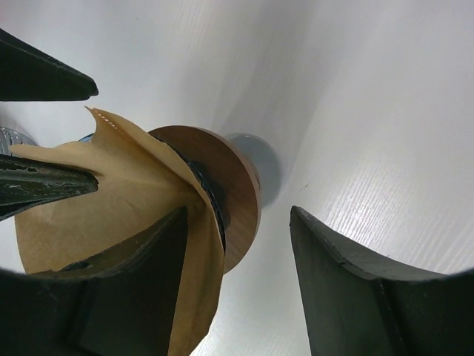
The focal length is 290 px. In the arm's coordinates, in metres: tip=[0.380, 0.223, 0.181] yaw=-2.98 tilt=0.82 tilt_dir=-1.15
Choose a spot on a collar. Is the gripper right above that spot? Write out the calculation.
Collar: pixel (233, 192)
Where the gripper would land: (246, 206)
Offset right in the image ≈ -0.007 m
Offset up in the image ≈ 0.008 m
Image right, in the arm's axes = (cos(yaw), sin(yaw)) = (cos(-2.98), sin(-2.98)) = (-0.987, -0.161)
Image up, in the arm's axes = (-sin(yaw), cos(yaw)) = (0.161, -0.987)
Move = offset right × image right + offset up × image up = -0.007 × (-0.987, -0.161) + 0.008 × (0.161, -0.987) = (0.008, -0.007) m
Goal = tip + move = (0.380, 0.223) + (0.008, -0.007) = (0.388, 0.216) m
Distance to move = √(0.008² + (-0.007)²) = 0.011 m
Lined up (within 0.02 m)? 0.011 < 0.02, so yes
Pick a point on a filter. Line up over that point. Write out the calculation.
Filter: pixel (97, 200)
Where the gripper would land: (246, 206)
Offset right in the image ≈ -0.058 m
Offset up in the image ≈ 0.009 m
Image right, in the arm's axes = (cos(yaw), sin(yaw)) = (cos(-2.98), sin(-2.98)) = (-0.987, -0.161)
Image up, in the arm's axes = (-sin(yaw), cos(yaw)) = (0.161, -0.987)
Move = offset right × image right + offset up × image up = -0.058 × (-0.987, -0.161) + 0.009 × (0.161, -0.987) = (0.059, 0.000) m
Goal = tip + move = (0.380, 0.223) + (0.059, 0.000) = (0.439, 0.223) m
Distance to move = √(0.059² + 0.000²) = 0.059 m
Lined up already (within 0.02 m)? 0.059 ≥ 0.02, so no
